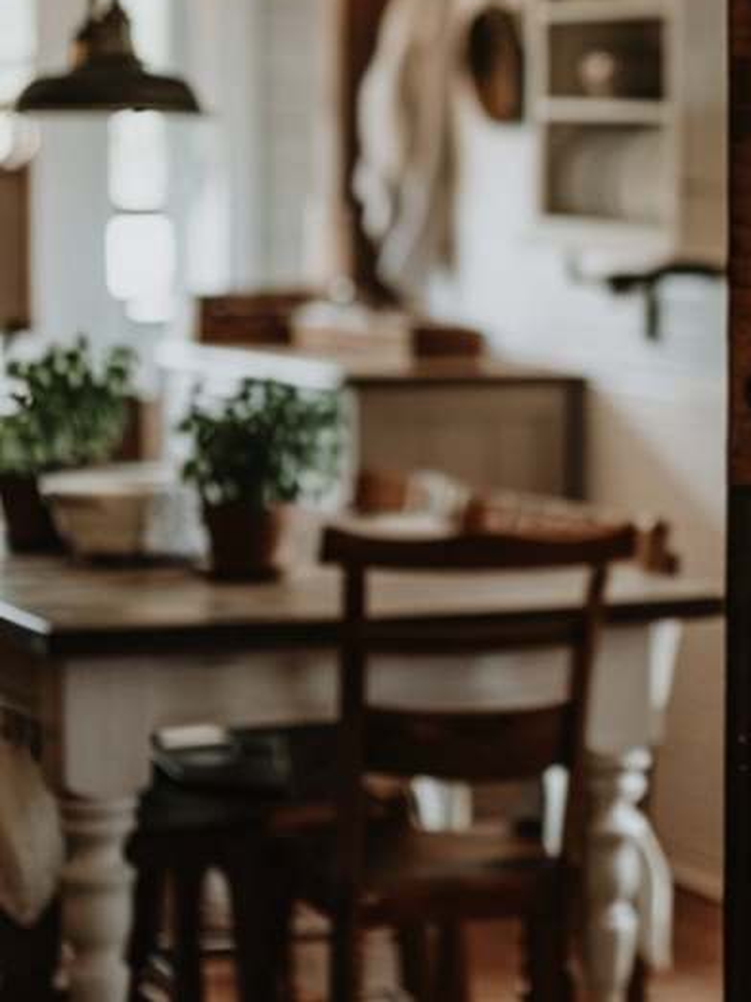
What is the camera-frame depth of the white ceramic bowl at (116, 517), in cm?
496.1
